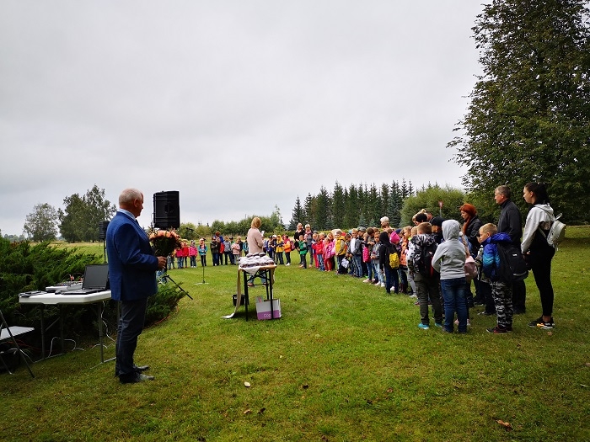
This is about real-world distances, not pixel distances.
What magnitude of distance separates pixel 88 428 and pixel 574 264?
45.4 feet

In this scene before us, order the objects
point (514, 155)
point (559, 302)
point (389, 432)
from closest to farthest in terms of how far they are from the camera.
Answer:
point (389, 432) → point (559, 302) → point (514, 155)

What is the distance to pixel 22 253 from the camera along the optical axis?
20.1 ft

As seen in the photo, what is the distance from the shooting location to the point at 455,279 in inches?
203

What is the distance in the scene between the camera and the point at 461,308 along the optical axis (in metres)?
5.18

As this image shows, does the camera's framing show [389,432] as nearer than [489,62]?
Yes

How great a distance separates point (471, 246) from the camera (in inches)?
269

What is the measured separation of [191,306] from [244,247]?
647 inches

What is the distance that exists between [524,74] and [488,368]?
59.0 ft

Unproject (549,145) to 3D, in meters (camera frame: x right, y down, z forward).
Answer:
(12.31, -3.66, 15.76)

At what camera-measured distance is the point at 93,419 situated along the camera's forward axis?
319 cm

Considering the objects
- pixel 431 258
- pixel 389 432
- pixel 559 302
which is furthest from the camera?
pixel 559 302

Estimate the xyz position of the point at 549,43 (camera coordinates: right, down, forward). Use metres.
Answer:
(12.37, -8.63, 15.84)

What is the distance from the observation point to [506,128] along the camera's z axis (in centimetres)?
1727

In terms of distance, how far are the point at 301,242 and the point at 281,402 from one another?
13403 mm

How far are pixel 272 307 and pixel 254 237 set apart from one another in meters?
2.58

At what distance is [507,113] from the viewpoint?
56.3 ft

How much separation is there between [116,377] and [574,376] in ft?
17.6

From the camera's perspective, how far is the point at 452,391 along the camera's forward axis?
3445mm

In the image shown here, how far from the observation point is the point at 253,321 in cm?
648

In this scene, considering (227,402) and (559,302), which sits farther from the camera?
(559,302)

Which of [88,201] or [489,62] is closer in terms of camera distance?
[489,62]

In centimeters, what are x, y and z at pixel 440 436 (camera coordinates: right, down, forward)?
(121, 180, 272)
